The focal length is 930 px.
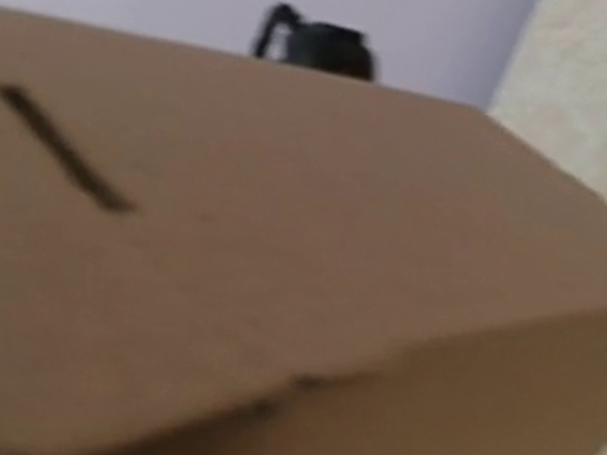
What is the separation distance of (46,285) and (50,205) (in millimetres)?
15

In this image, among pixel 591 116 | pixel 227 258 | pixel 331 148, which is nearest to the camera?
pixel 227 258

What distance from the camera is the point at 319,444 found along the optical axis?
0.335 ft

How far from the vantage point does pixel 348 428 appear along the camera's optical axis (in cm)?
10.6

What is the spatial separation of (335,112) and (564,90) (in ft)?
1.725

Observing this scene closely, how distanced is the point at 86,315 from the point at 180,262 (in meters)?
0.018

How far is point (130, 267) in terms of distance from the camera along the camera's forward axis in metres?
0.097

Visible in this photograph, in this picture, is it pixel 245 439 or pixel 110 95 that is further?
pixel 110 95

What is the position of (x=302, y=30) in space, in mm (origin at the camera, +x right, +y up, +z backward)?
(0, 63, -293)

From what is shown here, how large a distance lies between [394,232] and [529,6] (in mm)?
752

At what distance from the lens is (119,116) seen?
5.13 inches

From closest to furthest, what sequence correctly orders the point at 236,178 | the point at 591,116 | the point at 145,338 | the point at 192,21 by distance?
the point at 145,338, the point at 236,178, the point at 591,116, the point at 192,21

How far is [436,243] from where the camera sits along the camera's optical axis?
0.145 meters

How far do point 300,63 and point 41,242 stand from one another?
8.05 inches

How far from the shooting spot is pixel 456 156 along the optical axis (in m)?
0.202

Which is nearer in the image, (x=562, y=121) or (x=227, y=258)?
(x=227, y=258)

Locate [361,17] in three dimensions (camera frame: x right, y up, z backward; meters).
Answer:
(0.049, 0.181, -0.790)

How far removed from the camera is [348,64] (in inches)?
11.50

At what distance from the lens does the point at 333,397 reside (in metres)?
0.098

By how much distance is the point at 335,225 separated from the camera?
132 mm

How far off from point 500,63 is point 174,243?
0.766 metres

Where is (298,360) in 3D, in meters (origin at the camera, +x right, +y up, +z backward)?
(0.000, -0.014, -0.096)

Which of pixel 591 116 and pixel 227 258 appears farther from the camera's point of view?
pixel 591 116
